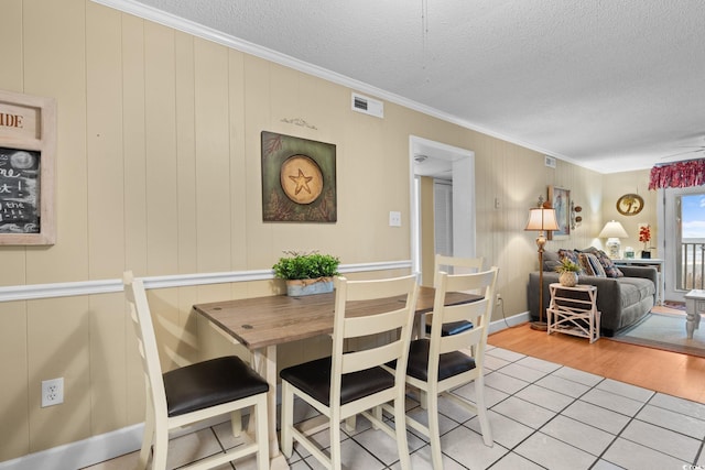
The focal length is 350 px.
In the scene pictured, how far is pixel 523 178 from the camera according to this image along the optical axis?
4512 millimetres

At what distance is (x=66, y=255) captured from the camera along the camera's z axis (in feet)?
5.51

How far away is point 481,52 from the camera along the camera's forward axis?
7.56ft

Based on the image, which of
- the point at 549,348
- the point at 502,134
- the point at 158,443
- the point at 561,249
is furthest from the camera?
the point at 561,249

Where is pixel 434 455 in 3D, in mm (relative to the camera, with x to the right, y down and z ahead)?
(383, 1028, 1627)

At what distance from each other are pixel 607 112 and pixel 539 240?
152 centimetres

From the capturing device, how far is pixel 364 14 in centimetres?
191

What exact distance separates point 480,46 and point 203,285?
89.7 inches

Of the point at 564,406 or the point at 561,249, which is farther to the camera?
the point at 561,249

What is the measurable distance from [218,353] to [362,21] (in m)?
2.11

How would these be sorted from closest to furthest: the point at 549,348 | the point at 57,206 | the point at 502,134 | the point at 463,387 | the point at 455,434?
the point at 57,206
the point at 455,434
the point at 463,387
the point at 549,348
the point at 502,134

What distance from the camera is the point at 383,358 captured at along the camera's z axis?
1.50m

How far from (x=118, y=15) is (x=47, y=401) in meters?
1.94

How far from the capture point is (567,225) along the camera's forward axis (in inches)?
211

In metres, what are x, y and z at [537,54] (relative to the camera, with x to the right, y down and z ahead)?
(1.24, -1.21, 2.34)

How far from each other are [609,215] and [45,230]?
25.7 ft

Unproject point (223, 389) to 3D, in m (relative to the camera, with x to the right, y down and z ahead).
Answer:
(-0.54, 0.64, 1.46)

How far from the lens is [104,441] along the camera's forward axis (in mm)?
1756

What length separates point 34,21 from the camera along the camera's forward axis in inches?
63.3

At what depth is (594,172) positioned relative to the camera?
6.23 meters

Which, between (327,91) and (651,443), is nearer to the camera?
(651,443)

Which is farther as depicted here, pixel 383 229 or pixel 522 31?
pixel 383 229

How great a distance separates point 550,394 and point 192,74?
123 inches
